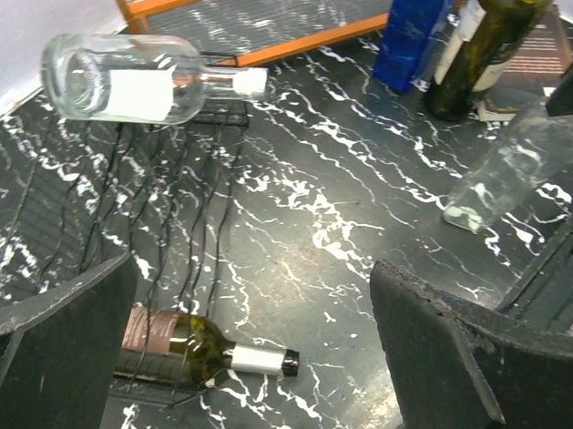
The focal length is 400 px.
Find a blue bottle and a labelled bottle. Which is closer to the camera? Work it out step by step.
Blue bottle: pixel (409, 23), depth ~ 48.7 cm
Labelled bottle: pixel (119, 77), depth ~ 41.7 cm
Depths: 41.7 < 48.7
Closer to the camera: labelled bottle
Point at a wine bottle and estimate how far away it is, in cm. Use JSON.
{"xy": [500, 15], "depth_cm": 39.9}
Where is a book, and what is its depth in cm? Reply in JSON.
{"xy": [540, 62], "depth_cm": 56.9}
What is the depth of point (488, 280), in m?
0.478
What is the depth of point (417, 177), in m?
0.533
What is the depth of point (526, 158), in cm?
35.9
